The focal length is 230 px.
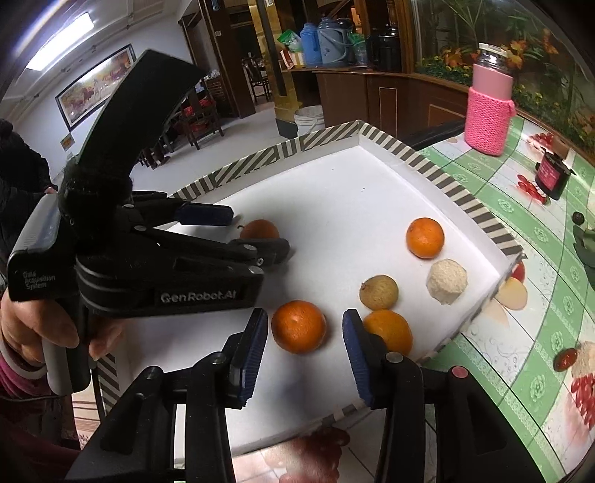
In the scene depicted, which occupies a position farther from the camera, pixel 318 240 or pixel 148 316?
pixel 318 240

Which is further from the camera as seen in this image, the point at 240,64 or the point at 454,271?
the point at 240,64

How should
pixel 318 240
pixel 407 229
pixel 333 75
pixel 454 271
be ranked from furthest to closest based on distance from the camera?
1. pixel 333 75
2. pixel 318 240
3. pixel 407 229
4. pixel 454 271

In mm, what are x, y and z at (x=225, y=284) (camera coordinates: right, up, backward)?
(-33, -12, -92)

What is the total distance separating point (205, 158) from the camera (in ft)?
7.40

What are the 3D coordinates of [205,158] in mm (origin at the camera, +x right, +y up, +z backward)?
(-1097, 1094, -2241)

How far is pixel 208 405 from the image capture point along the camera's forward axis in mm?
53

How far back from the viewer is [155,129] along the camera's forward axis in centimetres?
6.0

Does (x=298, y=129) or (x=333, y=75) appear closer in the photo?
(x=333, y=75)

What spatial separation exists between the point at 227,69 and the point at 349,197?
365.0 centimetres

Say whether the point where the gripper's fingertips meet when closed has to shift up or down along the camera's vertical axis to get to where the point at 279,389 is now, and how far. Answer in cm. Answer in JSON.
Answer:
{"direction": "down", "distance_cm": 4.6}

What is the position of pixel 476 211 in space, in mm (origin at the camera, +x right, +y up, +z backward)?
(143, 37, -147)

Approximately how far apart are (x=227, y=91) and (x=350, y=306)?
12.561 feet

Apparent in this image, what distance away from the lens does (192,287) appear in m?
0.08

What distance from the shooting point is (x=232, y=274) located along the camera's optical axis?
93 mm

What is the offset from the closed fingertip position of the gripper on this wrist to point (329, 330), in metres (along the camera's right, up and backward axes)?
(0.016, -0.012, -0.014)

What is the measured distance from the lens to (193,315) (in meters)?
0.16

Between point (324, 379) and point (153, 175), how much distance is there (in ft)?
10.54

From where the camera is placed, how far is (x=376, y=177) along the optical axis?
0.729 ft

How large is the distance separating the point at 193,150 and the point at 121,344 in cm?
309.5

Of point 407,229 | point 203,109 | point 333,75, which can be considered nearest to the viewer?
point 407,229

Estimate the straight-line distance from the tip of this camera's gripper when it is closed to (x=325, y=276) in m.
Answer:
0.04

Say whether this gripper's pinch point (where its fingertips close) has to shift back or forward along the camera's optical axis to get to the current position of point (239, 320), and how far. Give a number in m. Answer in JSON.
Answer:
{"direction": "forward", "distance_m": 0.026}

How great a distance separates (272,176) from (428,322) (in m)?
0.21

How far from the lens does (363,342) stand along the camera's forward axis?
8.8 centimetres

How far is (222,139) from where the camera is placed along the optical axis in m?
2.54

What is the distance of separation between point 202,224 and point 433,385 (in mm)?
196
